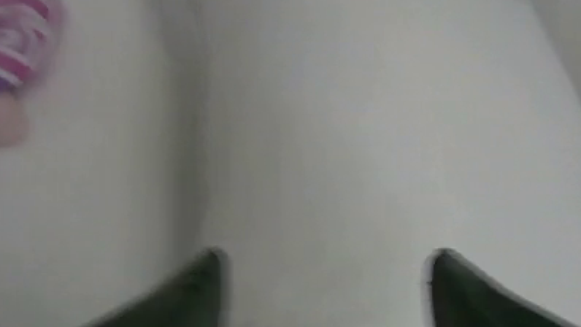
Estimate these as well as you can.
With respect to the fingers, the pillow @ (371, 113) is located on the right.
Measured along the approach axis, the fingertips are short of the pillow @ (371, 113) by 0.153 metres.
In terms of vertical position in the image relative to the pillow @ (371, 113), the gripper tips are further down.
